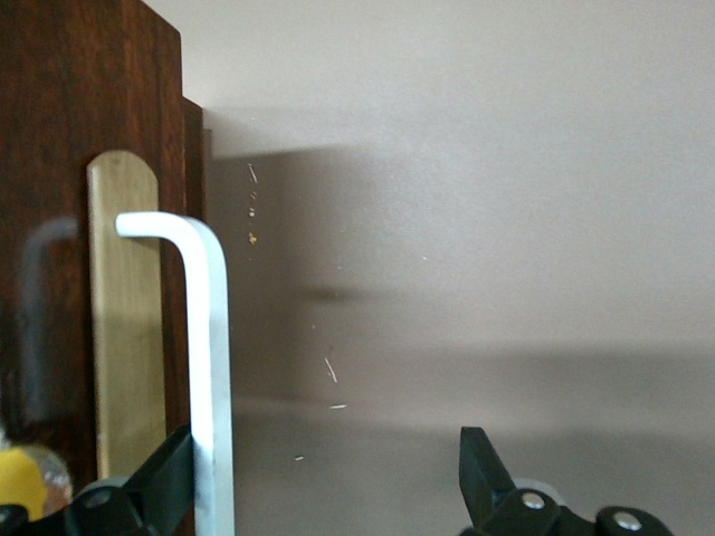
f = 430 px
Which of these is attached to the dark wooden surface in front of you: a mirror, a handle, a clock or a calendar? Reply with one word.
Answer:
Handle
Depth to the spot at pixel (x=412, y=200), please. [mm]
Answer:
About 266 mm
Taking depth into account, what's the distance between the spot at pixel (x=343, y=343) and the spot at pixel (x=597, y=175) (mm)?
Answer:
About 179 mm
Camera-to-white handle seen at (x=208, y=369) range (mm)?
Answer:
About 135 mm
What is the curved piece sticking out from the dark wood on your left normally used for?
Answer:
It is normally gripped to pull or push something open or closed.
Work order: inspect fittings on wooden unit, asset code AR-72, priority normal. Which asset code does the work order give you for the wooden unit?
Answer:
The work order gives the asset code AR-72.
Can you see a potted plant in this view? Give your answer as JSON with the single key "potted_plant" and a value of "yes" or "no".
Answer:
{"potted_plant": "no"}
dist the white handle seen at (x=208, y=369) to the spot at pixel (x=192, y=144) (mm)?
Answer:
About 198 mm
